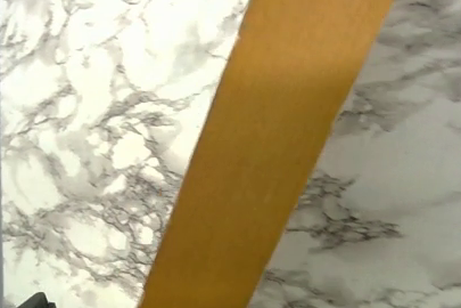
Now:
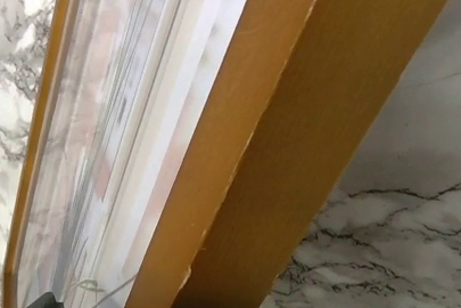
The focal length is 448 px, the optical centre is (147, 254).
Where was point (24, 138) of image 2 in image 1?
[116, 262]
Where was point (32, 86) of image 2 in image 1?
[125, 221]
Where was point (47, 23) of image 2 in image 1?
[140, 175]
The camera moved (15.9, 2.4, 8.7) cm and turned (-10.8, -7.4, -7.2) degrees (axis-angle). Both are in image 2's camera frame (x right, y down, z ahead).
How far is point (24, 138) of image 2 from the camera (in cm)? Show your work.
Same point in image 1: (116, 262)
Lens distortion: small
Corrected for the turn = (116, 262) rotated by (10.8, 7.4, 7.2) degrees = (179, 177)
Parallax in x = 179 - 24 = 155 px
Pixels from centre = 179 - 147 = 32 px
Depth = (focal length * move right - pixels from centre * move ahead) / parallax = (448 * 15.9 - 32 * 8.7) / 155 = (7123.2 - 278.4) / 155 = 6844.8 / 155 = 44.2 cm
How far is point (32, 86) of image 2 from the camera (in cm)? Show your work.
Same point in image 1: (125, 221)
Lens distortion: small
Corrected for the turn = (125, 221) rotated by (10.8, 7.4, 7.2) degrees = (193, 135)
Parallax in x = 193 - 32 = 161 px
Pixels from centre = 193 - 147 = 46 px
Depth = (focal length * move right - pixels from centre * move ahead) / parallax = (448 * 15.9 - 46 * 8.7) / 161 = (7123.2 - 400.2) / 161 = 6723 / 161 = 41.8 cm
